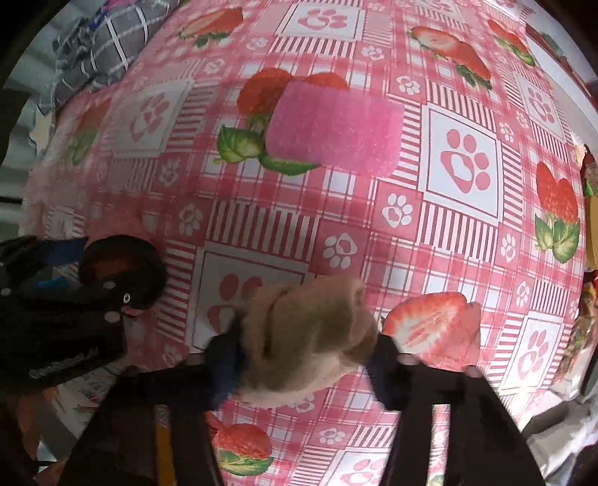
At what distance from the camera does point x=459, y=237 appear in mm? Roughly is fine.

124 mm

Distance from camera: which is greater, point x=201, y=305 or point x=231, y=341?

point x=201, y=305

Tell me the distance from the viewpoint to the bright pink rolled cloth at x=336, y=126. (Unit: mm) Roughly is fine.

121 mm

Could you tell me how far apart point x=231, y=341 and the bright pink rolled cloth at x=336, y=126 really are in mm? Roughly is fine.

129 mm

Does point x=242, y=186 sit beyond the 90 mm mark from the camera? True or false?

true

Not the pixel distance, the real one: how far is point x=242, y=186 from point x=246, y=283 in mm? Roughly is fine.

60 mm

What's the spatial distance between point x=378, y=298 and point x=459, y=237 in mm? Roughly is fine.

68 mm

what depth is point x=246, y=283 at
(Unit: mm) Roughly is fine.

137 mm

